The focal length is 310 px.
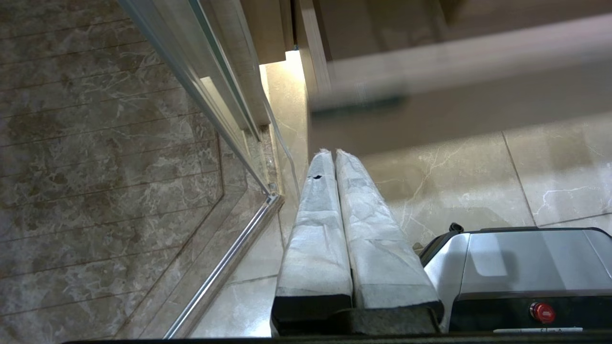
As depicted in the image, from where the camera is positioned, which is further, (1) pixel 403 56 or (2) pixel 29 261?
(2) pixel 29 261

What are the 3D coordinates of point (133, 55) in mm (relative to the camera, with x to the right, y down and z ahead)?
(-472, -339, 850)

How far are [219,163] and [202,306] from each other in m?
0.328

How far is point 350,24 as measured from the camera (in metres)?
0.554

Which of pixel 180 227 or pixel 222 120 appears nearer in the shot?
pixel 222 120

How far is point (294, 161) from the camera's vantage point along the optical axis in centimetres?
77.6

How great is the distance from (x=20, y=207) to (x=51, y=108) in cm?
26.2

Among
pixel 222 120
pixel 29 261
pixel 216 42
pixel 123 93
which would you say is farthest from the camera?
pixel 123 93

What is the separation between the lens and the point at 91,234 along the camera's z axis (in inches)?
28.25

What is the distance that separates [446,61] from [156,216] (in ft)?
2.255

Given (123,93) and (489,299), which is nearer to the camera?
(489,299)

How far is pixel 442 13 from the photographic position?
0.554 metres

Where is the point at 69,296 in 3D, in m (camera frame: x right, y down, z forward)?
(-0.521, 0.262, 0.689)

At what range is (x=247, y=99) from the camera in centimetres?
60.5

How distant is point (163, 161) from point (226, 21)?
18.27 inches

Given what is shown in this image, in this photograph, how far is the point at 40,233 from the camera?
0.727m

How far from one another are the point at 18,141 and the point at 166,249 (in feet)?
1.616

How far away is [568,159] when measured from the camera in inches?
30.05

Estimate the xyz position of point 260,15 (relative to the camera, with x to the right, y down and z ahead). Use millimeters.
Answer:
(-70, -255, 483)

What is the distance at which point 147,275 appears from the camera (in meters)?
0.690

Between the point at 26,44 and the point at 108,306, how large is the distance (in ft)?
2.513

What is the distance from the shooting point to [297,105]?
811mm

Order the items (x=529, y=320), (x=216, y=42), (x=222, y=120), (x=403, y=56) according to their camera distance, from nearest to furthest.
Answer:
(x=222, y=120), (x=216, y=42), (x=529, y=320), (x=403, y=56)
